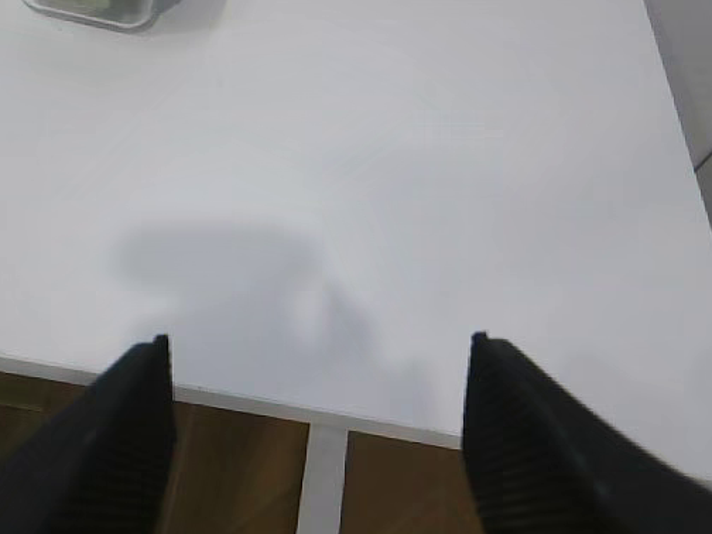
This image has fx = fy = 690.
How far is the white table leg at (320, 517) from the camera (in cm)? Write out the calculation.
Physical size ≈ 5.9 cm
Endpoints: (300, 515), (339, 519)
Size in pixels = sqrt((339 - 300)^2 + (519 - 515)^2) = 39 px
Depth = focal length * physical size / size in pixels = 690 * 5.9 / 39 = 104.4 cm
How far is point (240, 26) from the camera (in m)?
0.471
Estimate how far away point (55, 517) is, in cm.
7.1
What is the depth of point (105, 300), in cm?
33.9
